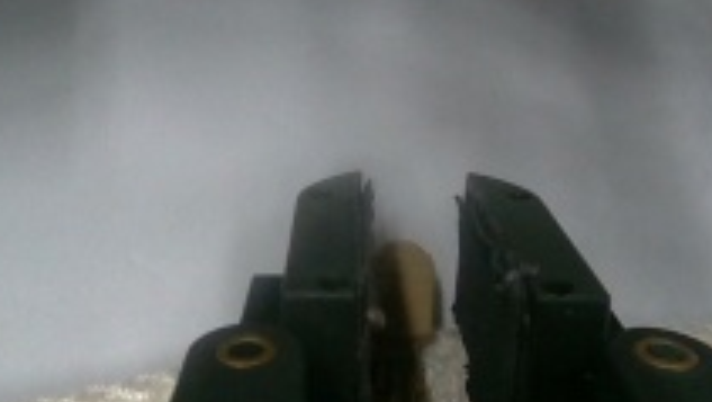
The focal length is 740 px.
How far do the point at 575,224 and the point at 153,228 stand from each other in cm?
7.0

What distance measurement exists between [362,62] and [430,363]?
59mm

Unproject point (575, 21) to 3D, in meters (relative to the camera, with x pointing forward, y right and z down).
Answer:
(0.138, 0.041, -0.033)

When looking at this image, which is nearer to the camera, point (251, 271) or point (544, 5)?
point (251, 271)

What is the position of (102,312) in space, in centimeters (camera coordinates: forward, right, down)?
(11.2, -3.9, 1.7)

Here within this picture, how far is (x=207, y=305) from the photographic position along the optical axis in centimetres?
11.4

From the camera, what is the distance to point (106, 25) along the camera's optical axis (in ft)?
0.424

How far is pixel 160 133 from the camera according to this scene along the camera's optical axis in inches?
4.85

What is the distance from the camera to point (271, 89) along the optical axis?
12.8cm

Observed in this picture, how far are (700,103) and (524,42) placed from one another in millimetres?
34

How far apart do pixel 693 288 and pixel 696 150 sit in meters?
0.026

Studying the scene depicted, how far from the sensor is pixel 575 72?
0.135m

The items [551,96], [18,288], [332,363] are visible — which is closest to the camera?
[332,363]

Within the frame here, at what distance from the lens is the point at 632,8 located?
0.461 ft

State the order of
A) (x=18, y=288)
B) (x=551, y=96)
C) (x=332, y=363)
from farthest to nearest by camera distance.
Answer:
(x=551, y=96) > (x=18, y=288) > (x=332, y=363)

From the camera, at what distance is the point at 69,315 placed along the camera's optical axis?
111 mm

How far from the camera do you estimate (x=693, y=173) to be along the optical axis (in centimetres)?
13.0

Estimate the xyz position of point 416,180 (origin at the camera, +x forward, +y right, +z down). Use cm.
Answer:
(12.4, 1.0, -0.3)

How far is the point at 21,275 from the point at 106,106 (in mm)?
31

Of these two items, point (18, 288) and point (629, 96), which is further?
point (629, 96)

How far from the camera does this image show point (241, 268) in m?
0.117

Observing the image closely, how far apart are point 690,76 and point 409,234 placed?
0.062m

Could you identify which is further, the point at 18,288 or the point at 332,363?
the point at 18,288
